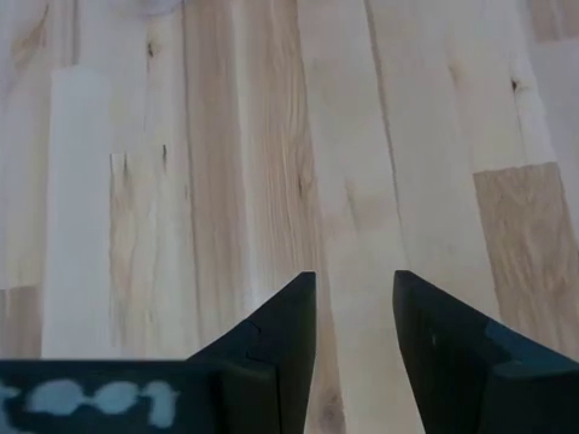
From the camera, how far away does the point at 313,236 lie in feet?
0.74

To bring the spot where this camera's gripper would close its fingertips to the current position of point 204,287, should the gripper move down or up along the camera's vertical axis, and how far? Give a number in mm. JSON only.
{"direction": "down", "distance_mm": 21}

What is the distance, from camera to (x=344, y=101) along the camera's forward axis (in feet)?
0.78

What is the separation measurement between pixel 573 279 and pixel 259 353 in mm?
200

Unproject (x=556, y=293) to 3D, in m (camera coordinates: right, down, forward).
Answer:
(0.140, 0.040, 0.191)

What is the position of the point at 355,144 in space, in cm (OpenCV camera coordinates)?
(3.9, -4.3, 23.0)

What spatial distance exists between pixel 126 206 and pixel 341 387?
169 mm

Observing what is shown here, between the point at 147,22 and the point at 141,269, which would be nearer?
the point at 141,269

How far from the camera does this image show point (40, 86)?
0.938 ft

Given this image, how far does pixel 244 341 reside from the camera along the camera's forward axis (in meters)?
0.07

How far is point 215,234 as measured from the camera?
237 mm

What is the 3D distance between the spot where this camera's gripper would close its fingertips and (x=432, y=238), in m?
0.12

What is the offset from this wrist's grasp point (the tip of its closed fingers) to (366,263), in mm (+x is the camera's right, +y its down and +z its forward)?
(23, 6, 107)

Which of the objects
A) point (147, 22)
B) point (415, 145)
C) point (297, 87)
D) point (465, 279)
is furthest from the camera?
point (147, 22)

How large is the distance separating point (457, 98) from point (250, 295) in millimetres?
168

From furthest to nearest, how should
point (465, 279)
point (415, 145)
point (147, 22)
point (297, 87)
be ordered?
1. point (147, 22)
2. point (297, 87)
3. point (415, 145)
4. point (465, 279)

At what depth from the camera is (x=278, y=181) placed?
9.28 inches

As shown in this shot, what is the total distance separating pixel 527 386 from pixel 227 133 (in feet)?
0.74

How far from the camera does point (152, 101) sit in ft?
0.87

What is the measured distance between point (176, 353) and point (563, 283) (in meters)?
0.21

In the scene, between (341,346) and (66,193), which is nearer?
(341,346)

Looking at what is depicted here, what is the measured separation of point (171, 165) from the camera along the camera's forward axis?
252mm

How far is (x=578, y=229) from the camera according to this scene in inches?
7.68

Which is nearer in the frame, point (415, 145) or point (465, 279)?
point (465, 279)

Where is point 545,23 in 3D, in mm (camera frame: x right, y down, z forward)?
(154, -117, 222)

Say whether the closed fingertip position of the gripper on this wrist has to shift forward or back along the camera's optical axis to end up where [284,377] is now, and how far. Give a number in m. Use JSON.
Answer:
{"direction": "back", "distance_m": 0.047}
